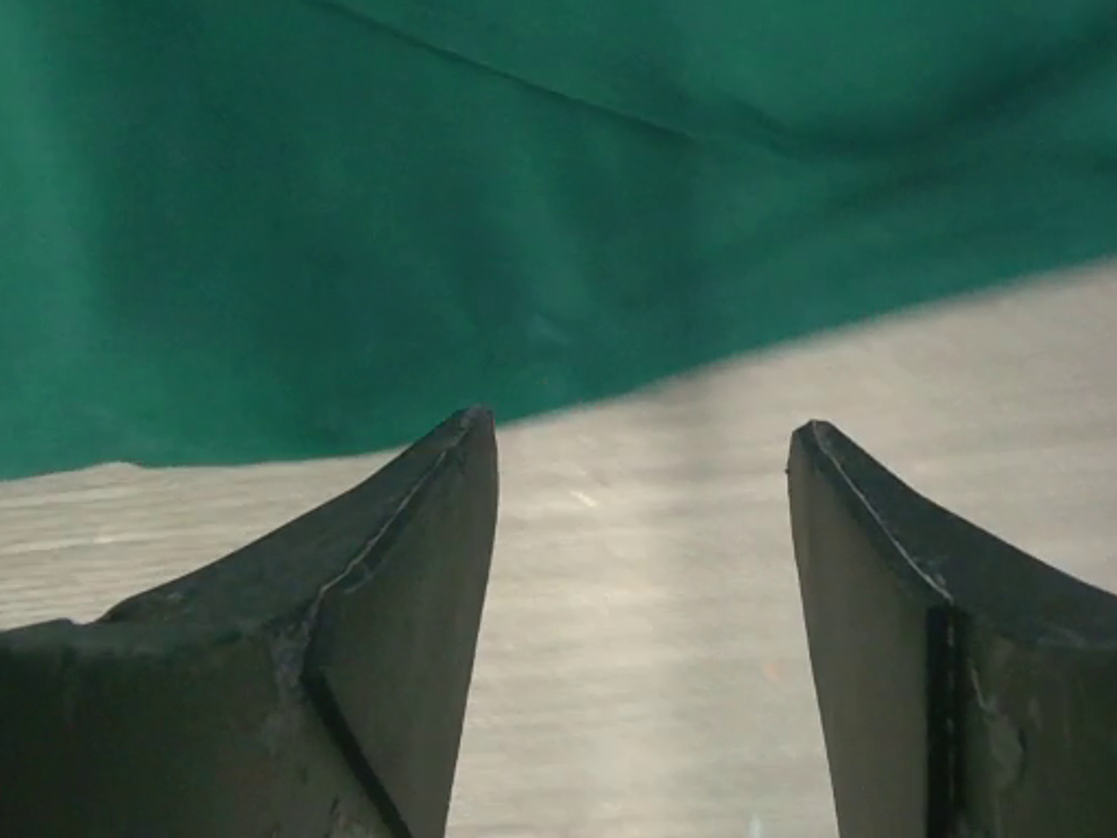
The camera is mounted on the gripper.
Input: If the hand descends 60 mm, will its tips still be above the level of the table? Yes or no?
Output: yes
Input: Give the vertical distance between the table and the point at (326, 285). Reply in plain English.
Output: It's 0 mm up.
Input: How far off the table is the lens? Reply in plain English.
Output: The camera is at 266 mm.
